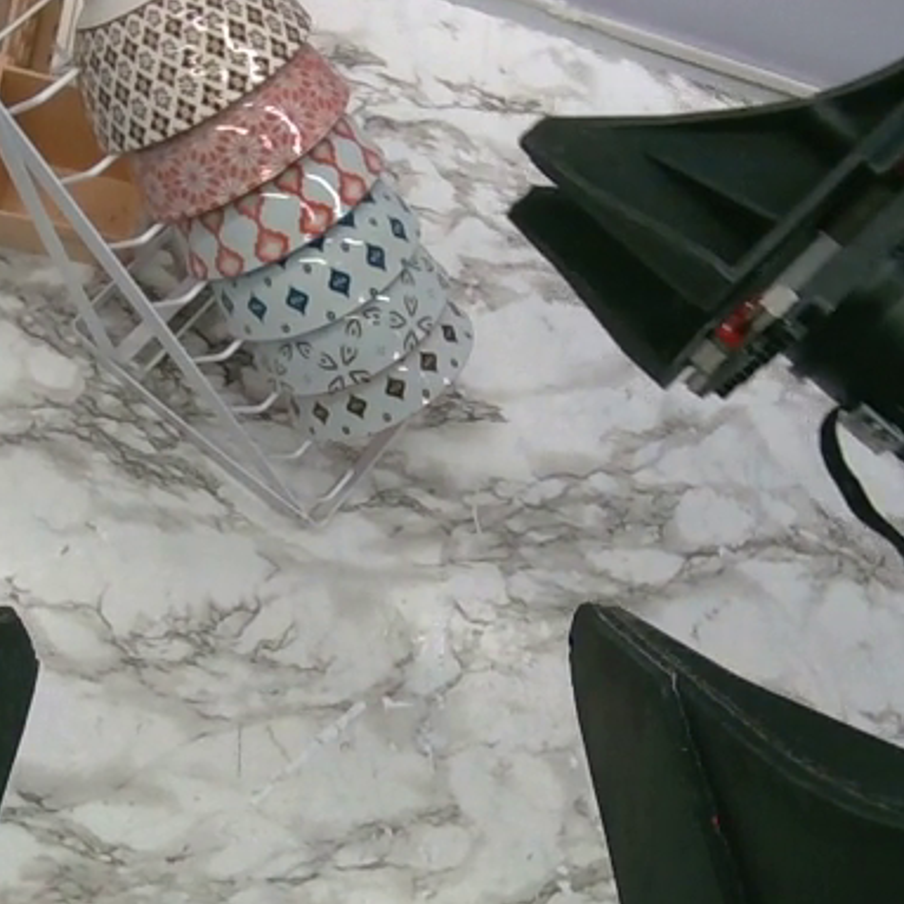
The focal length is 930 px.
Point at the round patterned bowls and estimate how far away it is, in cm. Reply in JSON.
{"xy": [293, 201], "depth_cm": 41.1}
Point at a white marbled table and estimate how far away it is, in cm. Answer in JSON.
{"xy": [362, 829], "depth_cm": 56.0}
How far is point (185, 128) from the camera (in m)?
0.390
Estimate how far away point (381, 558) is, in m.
0.597
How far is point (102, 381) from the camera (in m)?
0.570
